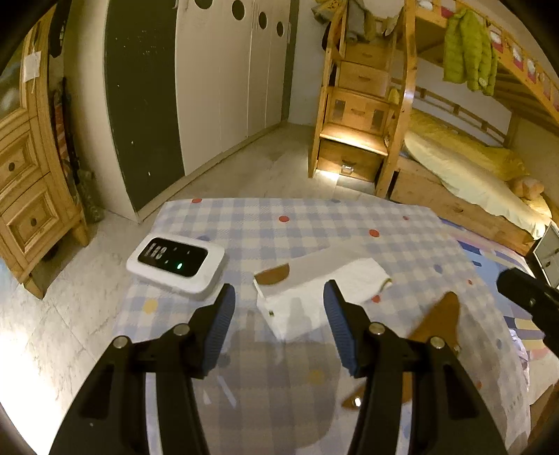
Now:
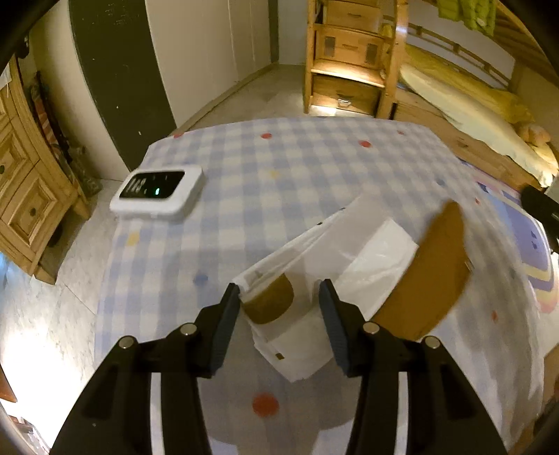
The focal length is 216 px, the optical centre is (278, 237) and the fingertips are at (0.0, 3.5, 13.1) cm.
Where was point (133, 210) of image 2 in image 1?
[152, 278]
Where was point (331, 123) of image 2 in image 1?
[343, 208]
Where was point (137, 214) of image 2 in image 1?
[156, 282]
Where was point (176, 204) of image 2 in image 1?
[199, 286]
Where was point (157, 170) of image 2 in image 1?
[179, 241]
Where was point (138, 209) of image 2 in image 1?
[157, 278]
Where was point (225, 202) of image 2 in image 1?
[243, 287]
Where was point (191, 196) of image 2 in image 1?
[213, 279]
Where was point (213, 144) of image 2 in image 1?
[232, 220]
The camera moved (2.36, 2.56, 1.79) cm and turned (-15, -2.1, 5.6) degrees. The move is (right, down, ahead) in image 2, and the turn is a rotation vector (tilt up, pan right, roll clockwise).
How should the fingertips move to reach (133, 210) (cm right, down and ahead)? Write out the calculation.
Match in image 1: (152, 278)
Lens distortion: too large to triangulate
Depth by eye: about 15.5 cm
Right of the camera: about -12.6 cm
Down from the camera: about -2.3 cm
Offset = (right, down, depth) - fingertips = (-12.6, -2.3, 15.5) - (0.0, 3.5, 13.1) = (-12.6, -5.8, 2.4) cm
Would closing now pinch that exact spot? no
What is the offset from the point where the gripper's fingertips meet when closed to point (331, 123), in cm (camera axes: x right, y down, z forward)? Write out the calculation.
Match in image 1: (343, 208)
Lens distortion: too large to triangulate
Depth by eye: about 24.4 cm
Right of the camera: about 6.8 cm
Down from the camera: about -14.6 cm
Offset = (right, down, depth) - fingertips = (6.8, -14.6, 24.4) - (0.0, 3.5, 13.1) = (6.8, -18.1, 11.3) cm
Would closing now pinch that exact spot? no
